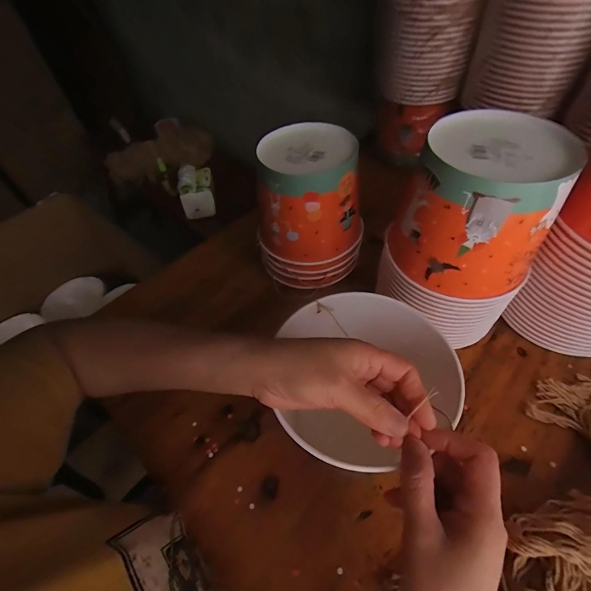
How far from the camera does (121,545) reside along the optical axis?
0.673 ft

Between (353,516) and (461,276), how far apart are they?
0.878ft

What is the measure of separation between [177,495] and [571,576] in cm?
35.4

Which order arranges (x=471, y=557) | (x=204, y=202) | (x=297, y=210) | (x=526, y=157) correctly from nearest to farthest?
(x=471, y=557)
(x=526, y=157)
(x=297, y=210)
(x=204, y=202)

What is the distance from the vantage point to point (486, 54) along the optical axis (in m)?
0.52

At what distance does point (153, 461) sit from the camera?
0.37m

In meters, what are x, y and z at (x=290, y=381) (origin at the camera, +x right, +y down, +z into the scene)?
(-0.004, 0.060, 0.225)

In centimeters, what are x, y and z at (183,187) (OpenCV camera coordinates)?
(-31.6, -30.4, 90.5)

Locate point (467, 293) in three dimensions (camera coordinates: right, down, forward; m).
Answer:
(0.182, -0.003, 0.340)

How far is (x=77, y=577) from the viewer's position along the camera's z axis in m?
0.18

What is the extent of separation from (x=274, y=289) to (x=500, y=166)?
327 millimetres

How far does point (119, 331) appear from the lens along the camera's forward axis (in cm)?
29.5

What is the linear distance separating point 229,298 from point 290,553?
0.34 metres

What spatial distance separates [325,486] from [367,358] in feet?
0.62

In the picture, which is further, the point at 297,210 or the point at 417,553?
the point at 297,210

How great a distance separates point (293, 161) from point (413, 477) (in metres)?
0.36

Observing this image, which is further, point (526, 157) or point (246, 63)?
point (246, 63)

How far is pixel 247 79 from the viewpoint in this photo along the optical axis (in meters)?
1.10

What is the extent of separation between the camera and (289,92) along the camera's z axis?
3.933ft

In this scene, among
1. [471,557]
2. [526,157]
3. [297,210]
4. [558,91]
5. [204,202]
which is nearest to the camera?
[471,557]

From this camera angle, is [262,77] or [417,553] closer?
[417,553]

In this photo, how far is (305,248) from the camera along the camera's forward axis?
448 mm

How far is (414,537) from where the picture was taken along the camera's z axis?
0.648 feet
